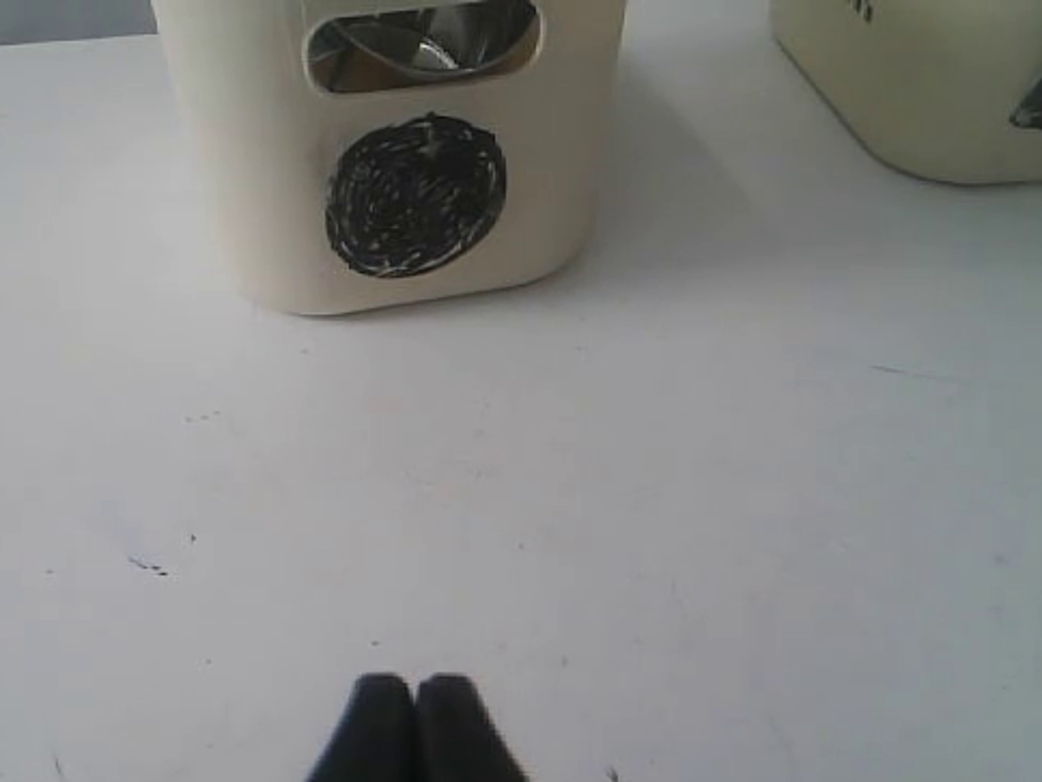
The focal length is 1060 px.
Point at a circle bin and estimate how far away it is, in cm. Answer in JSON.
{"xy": [399, 151], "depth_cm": 36.4}
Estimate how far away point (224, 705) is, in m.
0.281
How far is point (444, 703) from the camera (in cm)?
10.9
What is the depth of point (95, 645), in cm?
29.8
